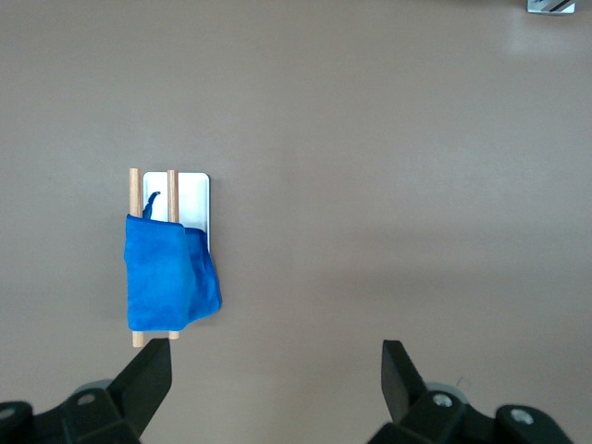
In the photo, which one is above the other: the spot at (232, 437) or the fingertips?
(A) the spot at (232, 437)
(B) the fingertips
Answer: B
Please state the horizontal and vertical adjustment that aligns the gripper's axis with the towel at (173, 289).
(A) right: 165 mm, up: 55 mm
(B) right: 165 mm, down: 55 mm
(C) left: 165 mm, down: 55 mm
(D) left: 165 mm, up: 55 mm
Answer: C
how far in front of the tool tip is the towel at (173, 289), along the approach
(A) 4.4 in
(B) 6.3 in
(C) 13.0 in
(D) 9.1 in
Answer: C
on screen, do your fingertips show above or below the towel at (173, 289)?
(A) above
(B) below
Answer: B
